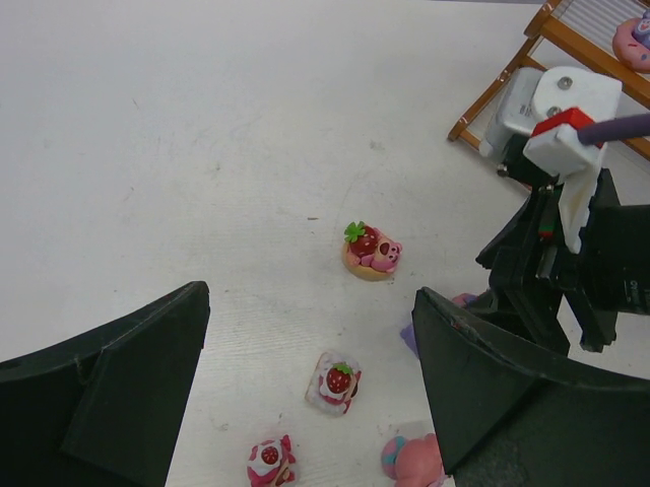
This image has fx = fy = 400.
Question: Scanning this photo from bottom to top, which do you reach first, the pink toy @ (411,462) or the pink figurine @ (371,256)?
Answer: the pink toy

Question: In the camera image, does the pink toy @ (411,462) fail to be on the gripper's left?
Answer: yes

